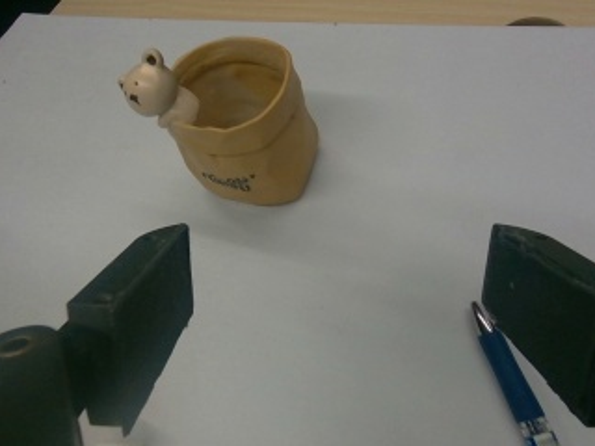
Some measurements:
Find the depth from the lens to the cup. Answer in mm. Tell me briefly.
192 mm from the camera.
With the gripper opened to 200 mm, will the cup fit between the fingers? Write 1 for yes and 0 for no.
1
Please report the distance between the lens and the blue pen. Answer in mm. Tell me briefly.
Depth: 175 mm.
